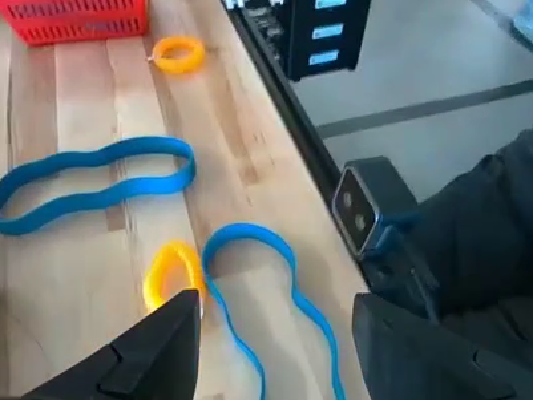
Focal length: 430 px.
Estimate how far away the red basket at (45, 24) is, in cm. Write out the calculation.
Actual size ≈ 13.4 cm
Edge pixels: (7, 22), (148, 22)
Size in the image = 148 − 7 = 141 px
Distance from the camera = focal length × actual size ÷ size in the image = 430 × 13.4 ÷ 141 = 40.9 cm
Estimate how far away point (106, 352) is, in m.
0.073
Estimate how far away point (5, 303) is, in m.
0.269
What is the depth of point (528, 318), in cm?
45.5
